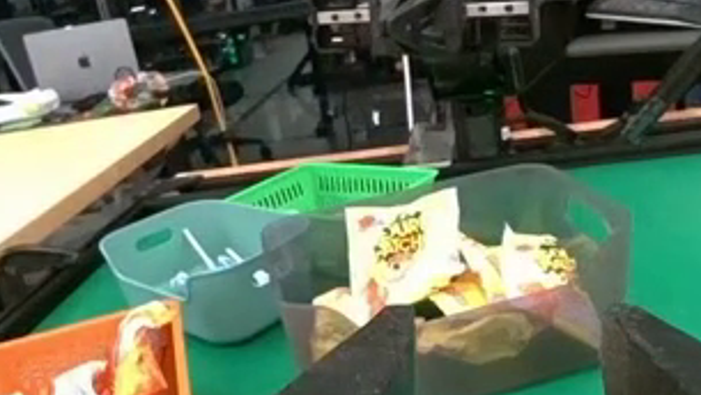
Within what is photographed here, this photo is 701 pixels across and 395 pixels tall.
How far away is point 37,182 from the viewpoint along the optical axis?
0.963m

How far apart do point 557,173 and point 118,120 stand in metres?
0.984

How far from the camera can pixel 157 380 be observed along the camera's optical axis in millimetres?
388

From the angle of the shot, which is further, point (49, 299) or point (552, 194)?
point (49, 299)

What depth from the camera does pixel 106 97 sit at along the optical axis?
221.9 centimetres

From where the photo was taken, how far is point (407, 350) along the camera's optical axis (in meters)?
0.094

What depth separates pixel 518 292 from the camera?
40.0cm

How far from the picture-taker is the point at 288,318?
370 millimetres

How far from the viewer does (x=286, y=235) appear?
0.480 metres

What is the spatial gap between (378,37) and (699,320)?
0.306 metres

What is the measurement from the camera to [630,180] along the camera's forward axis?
0.666 metres

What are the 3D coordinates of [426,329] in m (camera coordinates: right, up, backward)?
(0.039, -0.067, -0.376)

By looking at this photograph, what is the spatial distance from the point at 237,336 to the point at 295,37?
10.461ft

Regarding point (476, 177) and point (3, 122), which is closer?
point (476, 177)

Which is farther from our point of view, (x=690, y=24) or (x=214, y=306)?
(x=690, y=24)

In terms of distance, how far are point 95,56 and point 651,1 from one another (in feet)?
5.949

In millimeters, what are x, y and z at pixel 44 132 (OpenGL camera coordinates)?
(-516, 111, -1315)

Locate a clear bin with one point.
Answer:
(433, 262)
